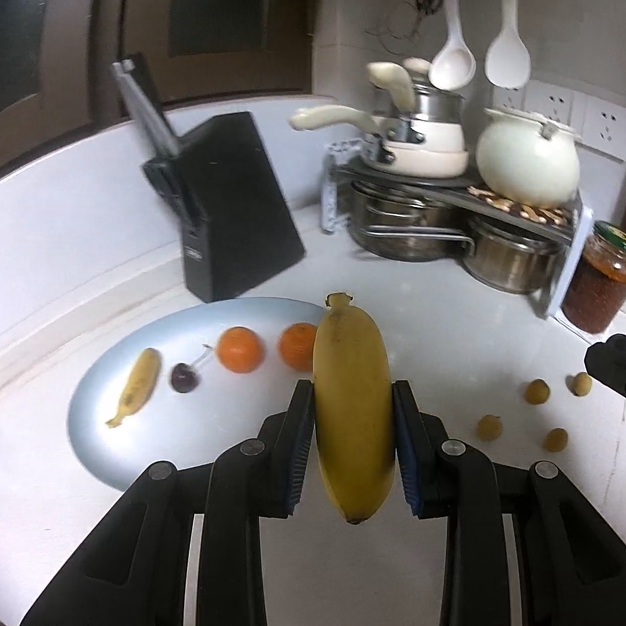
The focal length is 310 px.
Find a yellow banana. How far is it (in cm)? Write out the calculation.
Pixel: (351, 369)
Opposite edges: (316, 409), (391, 406)
Apparent span = √((391 − 316)² + (409 − 406)²) = 75 px
True span ≈ 2.7 cm
Depth = focal length × true span ÷ apparent span = 310 × 2.7 ÷ 75 = 11.2 cm
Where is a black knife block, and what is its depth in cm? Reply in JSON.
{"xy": [221, 187], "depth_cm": 30.7}
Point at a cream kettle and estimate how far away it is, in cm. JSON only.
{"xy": [527, 157], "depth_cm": 32.1}
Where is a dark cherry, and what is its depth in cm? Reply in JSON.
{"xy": [184, 381], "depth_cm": 26.0}
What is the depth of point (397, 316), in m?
0.382
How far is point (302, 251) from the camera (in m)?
0.468
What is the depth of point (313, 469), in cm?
22.5
